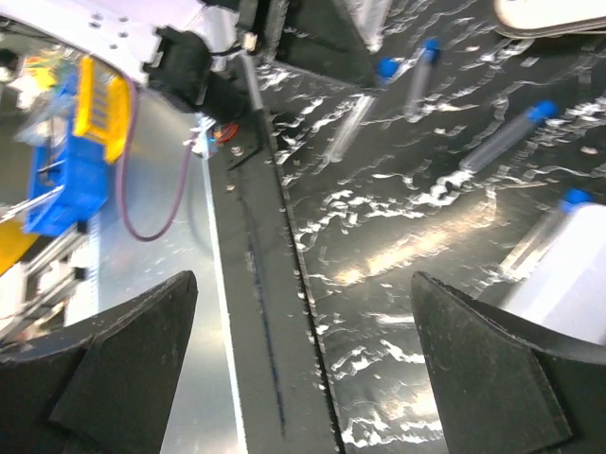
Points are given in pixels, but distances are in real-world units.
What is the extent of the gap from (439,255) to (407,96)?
0.594ft

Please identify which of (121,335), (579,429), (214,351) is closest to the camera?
(579,429)

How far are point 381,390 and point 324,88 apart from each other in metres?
0.363

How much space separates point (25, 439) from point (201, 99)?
0.485 metres

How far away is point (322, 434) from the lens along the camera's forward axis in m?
0.366

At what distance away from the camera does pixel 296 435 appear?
382mm

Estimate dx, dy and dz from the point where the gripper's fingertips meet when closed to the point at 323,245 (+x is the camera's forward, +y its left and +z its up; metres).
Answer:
(0.273, -0.021, 0.003)

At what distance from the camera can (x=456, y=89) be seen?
1.214 ft

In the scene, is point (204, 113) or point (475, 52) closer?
point (475, 52)

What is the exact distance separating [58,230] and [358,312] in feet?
2.445

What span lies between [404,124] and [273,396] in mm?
331

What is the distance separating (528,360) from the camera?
70 mm

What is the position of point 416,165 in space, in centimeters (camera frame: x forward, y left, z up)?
(37.7, -11.1, 6.6)

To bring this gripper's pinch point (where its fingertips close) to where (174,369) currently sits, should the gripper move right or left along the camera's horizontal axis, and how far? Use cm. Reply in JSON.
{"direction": "left", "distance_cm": 4.3}

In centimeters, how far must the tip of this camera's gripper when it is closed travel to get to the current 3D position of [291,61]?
16.6

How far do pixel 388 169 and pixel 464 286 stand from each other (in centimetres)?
14.4

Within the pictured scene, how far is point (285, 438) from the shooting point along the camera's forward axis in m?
0.389

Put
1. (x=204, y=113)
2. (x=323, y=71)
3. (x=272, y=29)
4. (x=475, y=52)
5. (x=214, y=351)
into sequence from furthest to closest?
(x=204, y=113)
(x=214, y=351)
(x=475, y=52)
(x=323, y=71)
(x=272, y=29)

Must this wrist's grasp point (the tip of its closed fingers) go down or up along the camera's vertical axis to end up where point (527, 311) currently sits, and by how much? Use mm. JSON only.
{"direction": "down", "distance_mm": 36}

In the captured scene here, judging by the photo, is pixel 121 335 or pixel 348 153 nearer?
pixel 121 335

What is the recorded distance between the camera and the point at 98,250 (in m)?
0.744

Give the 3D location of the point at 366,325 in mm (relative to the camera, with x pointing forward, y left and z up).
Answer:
(368, -60, -94)

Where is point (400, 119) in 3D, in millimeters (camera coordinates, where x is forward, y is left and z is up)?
(401, -101, 121)

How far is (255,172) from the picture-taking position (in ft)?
1.689

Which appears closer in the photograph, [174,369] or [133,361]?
[133,361]

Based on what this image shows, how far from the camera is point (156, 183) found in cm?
66.7

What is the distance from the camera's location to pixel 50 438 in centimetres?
6.6
